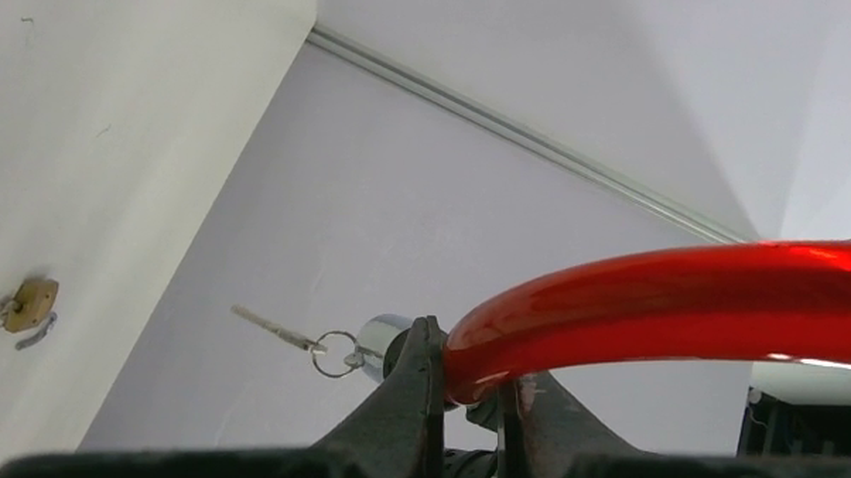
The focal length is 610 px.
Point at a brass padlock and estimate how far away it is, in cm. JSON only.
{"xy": [36, 297], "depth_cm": 43.0}
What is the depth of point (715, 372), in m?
1.057
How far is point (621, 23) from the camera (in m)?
0.757
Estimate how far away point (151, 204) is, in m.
0.605
